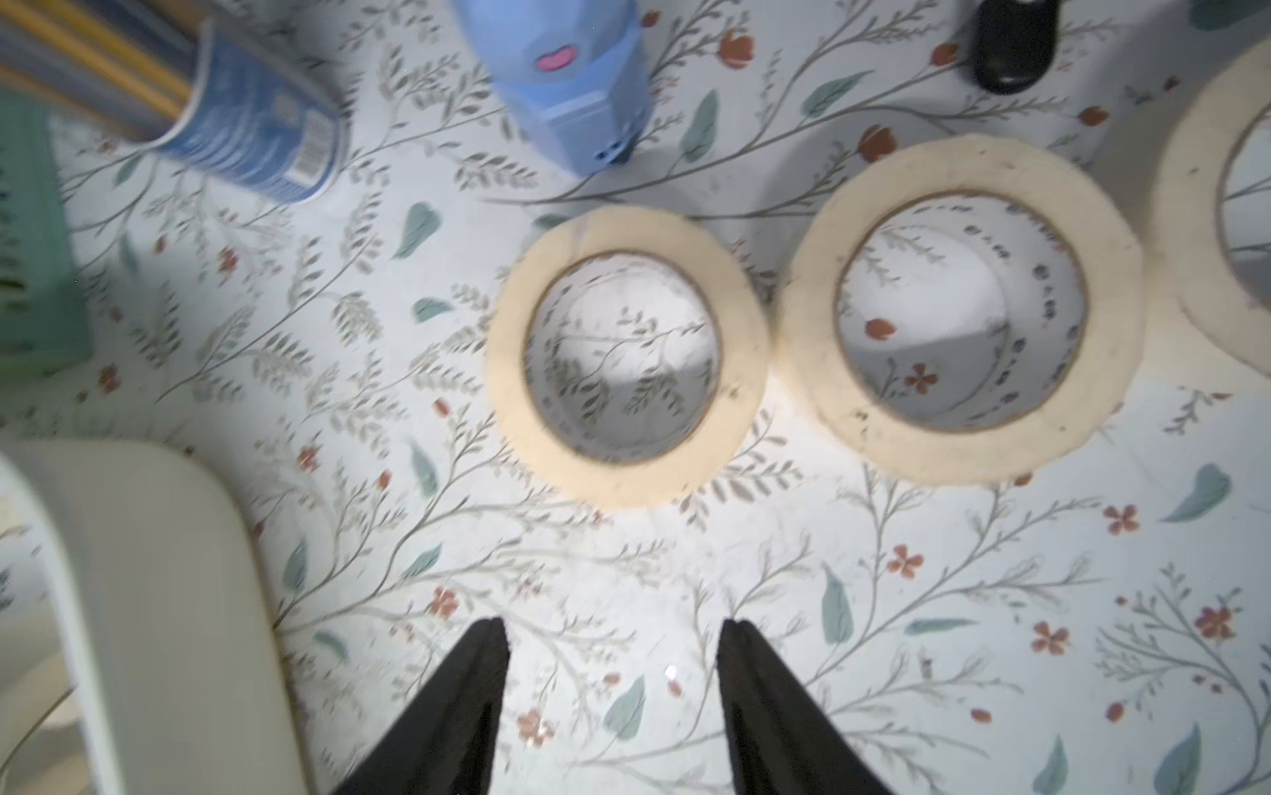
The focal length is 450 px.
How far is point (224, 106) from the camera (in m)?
0.181
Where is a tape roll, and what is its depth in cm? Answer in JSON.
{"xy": [629, 329], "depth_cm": 21.7}
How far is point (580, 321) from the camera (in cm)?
22.2
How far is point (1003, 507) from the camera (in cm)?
19.1
